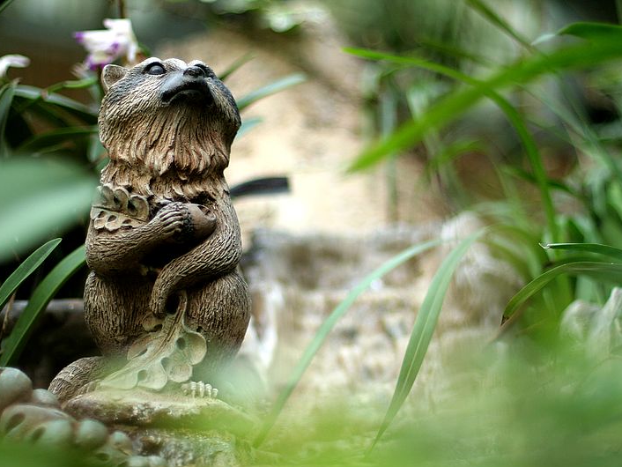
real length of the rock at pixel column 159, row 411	174 mm
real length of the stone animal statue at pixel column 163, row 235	335 mm
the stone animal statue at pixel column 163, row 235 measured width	153 mm
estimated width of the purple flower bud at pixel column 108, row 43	63 mm
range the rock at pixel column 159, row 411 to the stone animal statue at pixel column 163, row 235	180 mm
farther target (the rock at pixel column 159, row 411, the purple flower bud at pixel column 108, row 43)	the purple flower bud
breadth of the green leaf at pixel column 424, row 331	21 mm
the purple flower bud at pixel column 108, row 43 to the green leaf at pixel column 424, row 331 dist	581 mm
